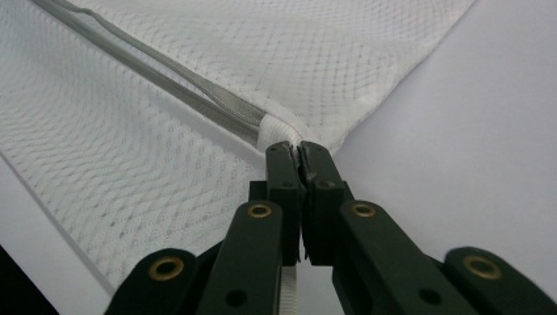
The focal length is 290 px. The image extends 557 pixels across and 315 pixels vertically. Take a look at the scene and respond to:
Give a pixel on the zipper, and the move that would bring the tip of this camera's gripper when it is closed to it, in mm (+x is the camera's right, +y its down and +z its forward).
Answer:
[163,82], offset (-74, -52, 51)

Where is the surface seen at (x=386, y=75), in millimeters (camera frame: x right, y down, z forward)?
(73, -55, 188)

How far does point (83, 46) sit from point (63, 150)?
0.235ft

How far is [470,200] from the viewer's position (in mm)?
149

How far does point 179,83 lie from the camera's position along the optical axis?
16.1cm

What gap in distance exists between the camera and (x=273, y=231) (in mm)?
64

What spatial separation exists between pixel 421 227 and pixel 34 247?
18.8 cm

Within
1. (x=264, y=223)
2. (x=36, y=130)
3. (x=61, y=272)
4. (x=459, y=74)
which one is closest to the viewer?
(x=264, y=223)

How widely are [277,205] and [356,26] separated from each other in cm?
20.2

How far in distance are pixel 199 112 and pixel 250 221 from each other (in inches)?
4.00

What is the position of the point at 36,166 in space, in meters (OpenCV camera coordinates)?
(-0.130, 0.004, 0.153)

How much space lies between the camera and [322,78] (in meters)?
0.18

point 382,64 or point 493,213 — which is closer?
point 493,213

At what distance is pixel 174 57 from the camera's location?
16.3cm

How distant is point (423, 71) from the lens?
0.20 meters

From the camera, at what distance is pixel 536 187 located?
15.4 cm

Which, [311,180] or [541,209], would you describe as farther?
[541,209]

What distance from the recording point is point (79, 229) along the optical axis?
12.2cm
